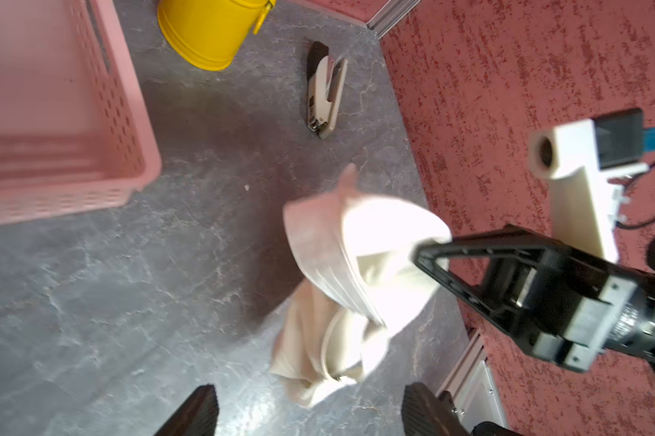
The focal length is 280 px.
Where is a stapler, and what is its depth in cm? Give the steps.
Pixel: (325, 73)
Edges: (314, 132), (329, 53)
Size in pixels = sqrt((329 - 314)^2 + (132 - 53)^2) = 80 px
True size ≈ 13.4 cm
Distance = focal length * true size / size in pixels = 280 * 13.4 / 80 = 46.9 cm
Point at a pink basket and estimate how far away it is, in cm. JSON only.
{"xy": [37, 143], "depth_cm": 23.1}
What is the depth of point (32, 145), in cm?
22.9
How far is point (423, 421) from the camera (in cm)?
8.0
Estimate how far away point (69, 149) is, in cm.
24.4
